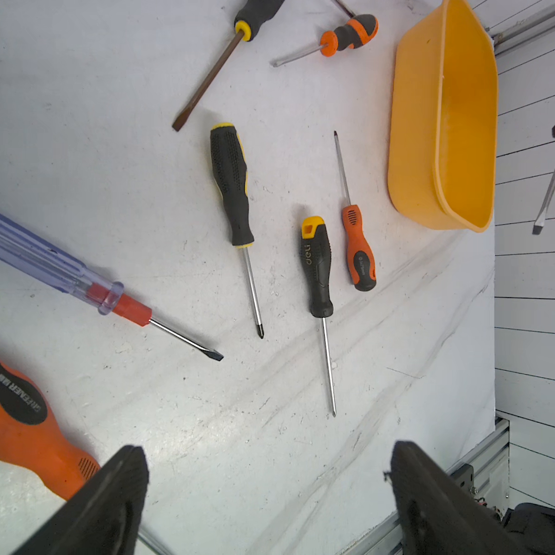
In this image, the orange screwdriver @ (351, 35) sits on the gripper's right.
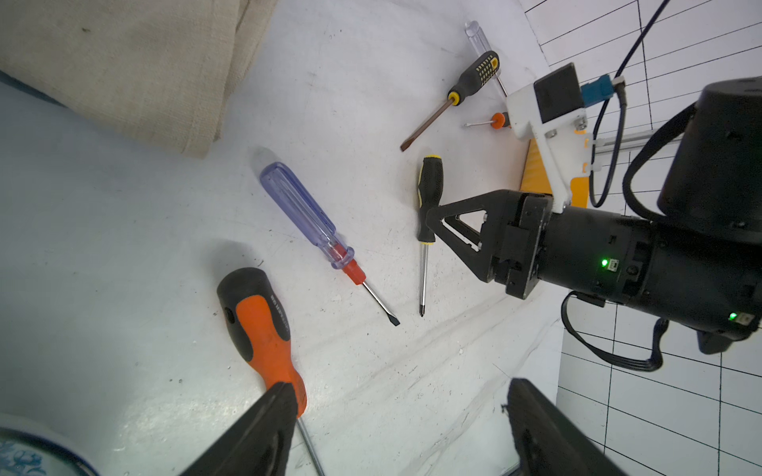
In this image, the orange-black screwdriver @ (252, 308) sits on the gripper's left.
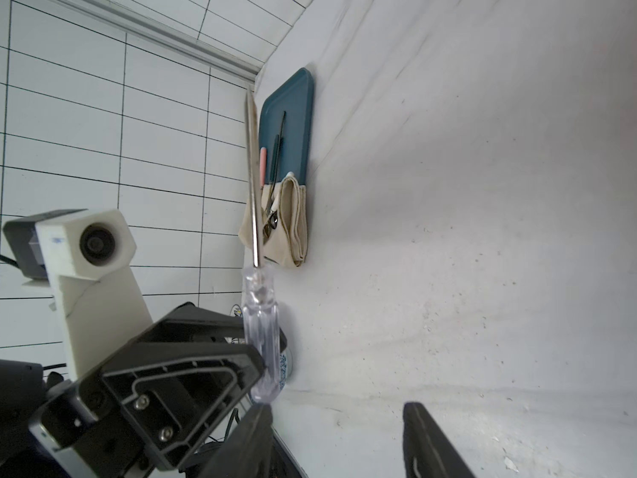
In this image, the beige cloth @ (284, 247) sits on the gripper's left.
